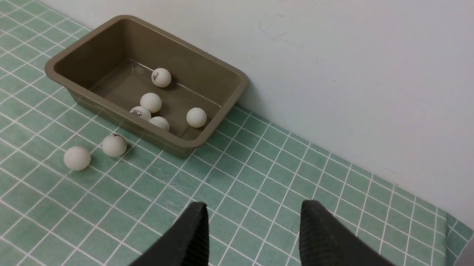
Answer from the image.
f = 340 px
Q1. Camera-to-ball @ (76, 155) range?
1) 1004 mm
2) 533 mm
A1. 2)

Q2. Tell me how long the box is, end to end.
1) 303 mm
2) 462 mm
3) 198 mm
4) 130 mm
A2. 1)

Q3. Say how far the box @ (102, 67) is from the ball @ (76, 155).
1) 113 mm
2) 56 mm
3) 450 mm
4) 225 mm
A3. 4)

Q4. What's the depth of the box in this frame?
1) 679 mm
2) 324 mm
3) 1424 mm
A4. 1)

